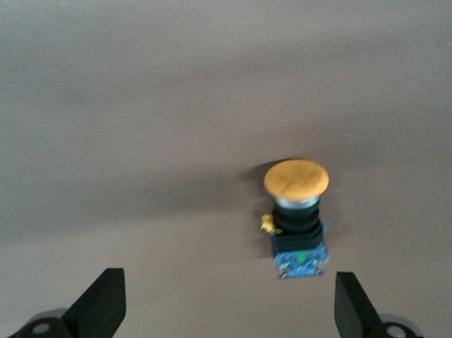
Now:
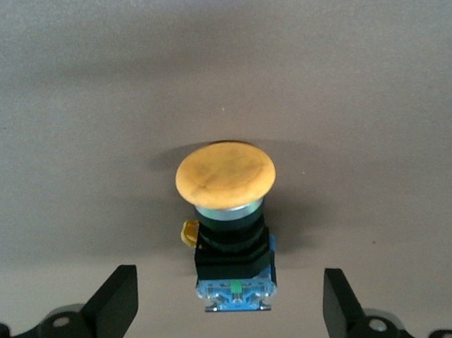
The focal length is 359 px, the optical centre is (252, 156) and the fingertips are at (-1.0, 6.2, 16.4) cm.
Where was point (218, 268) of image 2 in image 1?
[289, 244]
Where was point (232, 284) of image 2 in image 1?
[299, 255]
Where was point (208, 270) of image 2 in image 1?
[283, 245]
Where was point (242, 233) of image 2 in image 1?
[306, 218]
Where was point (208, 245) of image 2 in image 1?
[284, 228]
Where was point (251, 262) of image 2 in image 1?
[311, 238]
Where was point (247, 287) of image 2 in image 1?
[308, 257]
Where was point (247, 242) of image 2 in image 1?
[310, 224]
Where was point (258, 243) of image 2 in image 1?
[316, 226]
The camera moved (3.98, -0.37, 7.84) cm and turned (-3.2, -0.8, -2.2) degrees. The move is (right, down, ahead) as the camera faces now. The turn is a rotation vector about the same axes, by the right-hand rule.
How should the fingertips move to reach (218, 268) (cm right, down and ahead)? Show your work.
Match in image 1: (289, 244)
Lens distortion: small
Without the rotation = (289, 244) rotated by (3.2, 0.8, 2.2) degrees = (291, 225)
Shift in x = 291 - 218 = 73 px
Pixels from centre = 291 - 252 = 39 px
Depth = (focal length * move right - pixels from centre * move ahead) / shift = (359 * 3.98 - 39 * 7.84) / 73 = (1428.82 - 305.76) / 73 = 1123.06 / 73 = 15.4 cm
Right of the camera = (x - centre x) * depth / focal length = (218 - 252) * 15.4 / 359 = -1.5 cm
Down from the camera = (y - centre y) * depth / focal length = (268 - 156) * 15.4 / 359 = 4.8 cm
From the fingertips = (right, down, depth) - fingertips = (-1.5, 4.8, 15.4) - (-1.0, 6.2, 16.4) = (-0.5, -1.4, -1.0) cm
Between the fingers? maybe
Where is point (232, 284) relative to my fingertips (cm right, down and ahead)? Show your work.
Match in image 1: (299, 255)
Lens distortion: small
Without the rotation = (299, 255) rotated by (3.2, 0.8, 2.2) degrees = (300, 236)
Shift in x = 300 - 232 = 68 px
Pixels from centre = 300 - 252 = 48 px
Depth = (focal length * move right - pixels from centre * move ahead) / shift = (359 * 3.98 - 48 * 7.84) / 68 = (1428.82 - 376.32) / 68 = 1052.5 / 68 = 15.5 cm
Right of the camera = (x - centre x) * depth / focal length = (232 - 252) * 15.5 / 359 = -0.9 cm
Down from the camera = (y - centre y) * depth / focal length = (284 - 156) * 15.5 / 359 = 5.5 cm
From the fingertips = (right, down, depth) - fingertips = (-0.9, 5.5, 15.5) - (-1.0, 6.2, 16.4) = (0.1, -0.7, -0.9) cm
Between the fingers? yes
